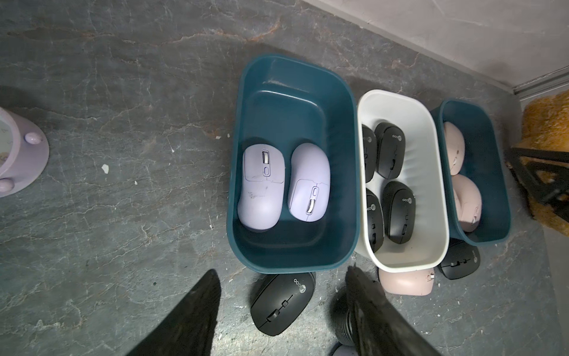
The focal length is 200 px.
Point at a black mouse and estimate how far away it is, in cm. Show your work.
Pixel: (281, 303)
Endpoints: (262, 285), (302, 312)
Span in pixels = sqrt((302 - 262)^2 + (312 - 285)^2) = 48 px
Physical span ≈ 6.0 cm
Depth = focal length * physical span / span in pixels = 200 * 6.0 / 48 = 25.0 cm
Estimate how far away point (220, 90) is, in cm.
28.9
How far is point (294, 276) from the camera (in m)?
0.25
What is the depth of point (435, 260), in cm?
28.8
